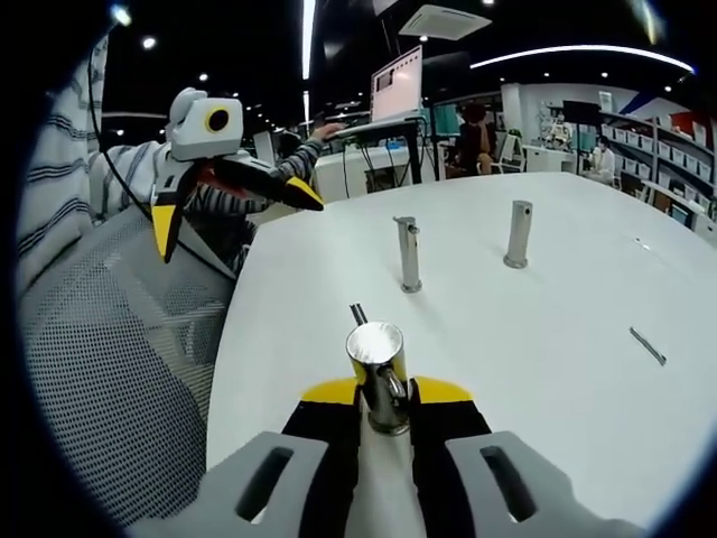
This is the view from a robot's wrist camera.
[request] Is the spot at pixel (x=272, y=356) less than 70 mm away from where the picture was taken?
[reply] No
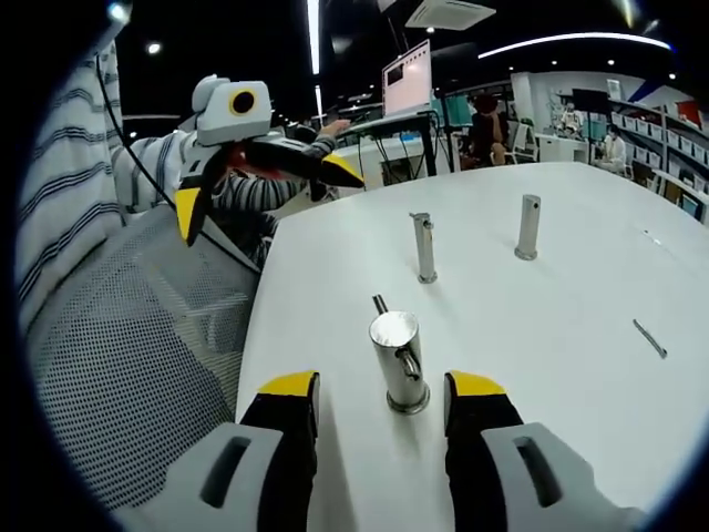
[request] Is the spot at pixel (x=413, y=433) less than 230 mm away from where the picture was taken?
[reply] Yes
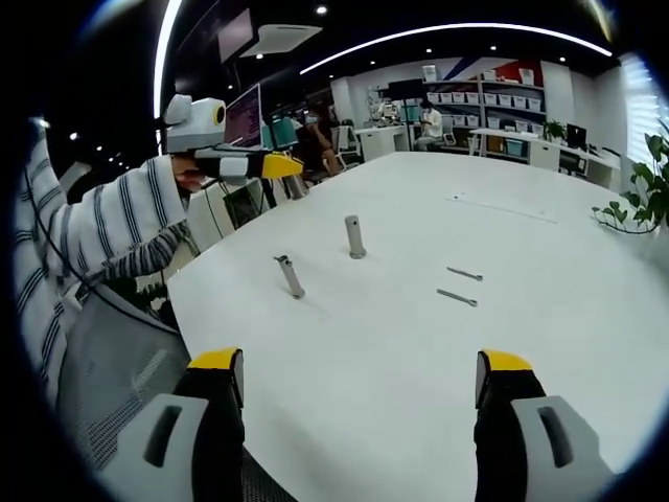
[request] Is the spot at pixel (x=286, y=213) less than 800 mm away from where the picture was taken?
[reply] Yes
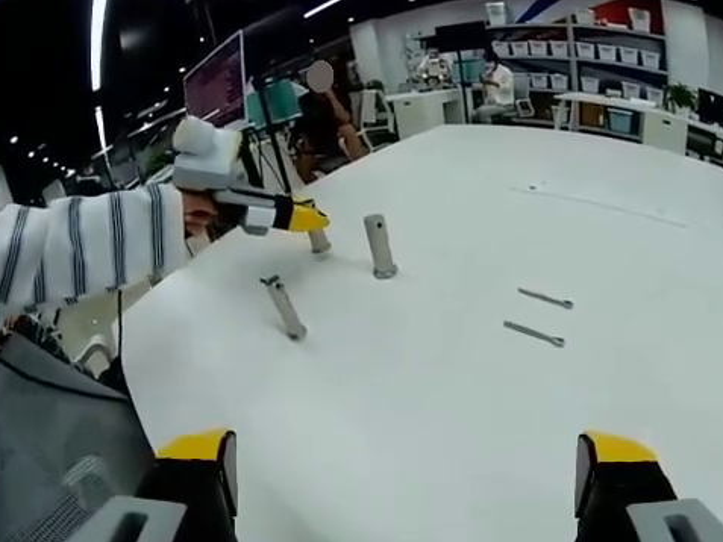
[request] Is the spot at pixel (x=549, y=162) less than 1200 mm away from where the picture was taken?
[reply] Yes
